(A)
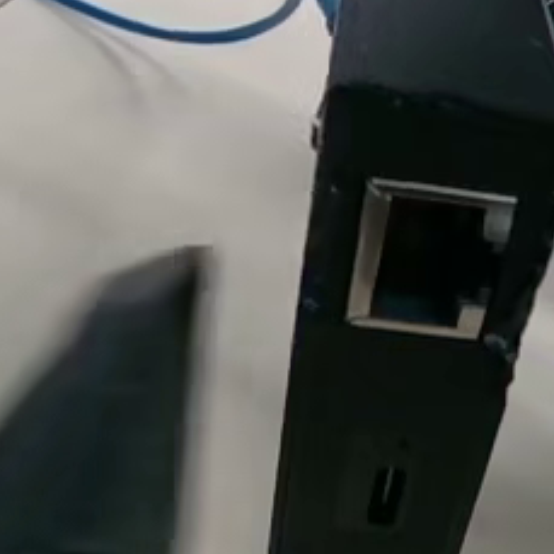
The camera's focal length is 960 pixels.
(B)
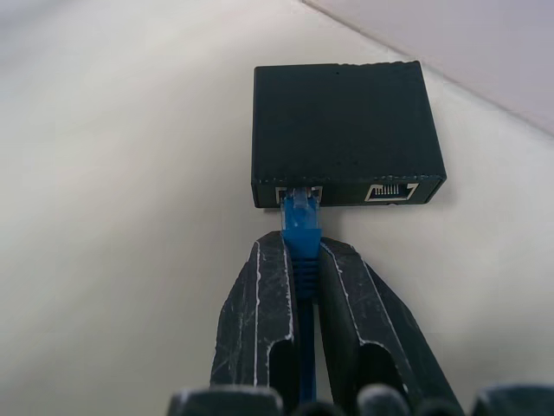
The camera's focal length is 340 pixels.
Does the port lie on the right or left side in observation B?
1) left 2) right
2) right
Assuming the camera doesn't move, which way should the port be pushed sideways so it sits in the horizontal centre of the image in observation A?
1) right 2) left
2) left
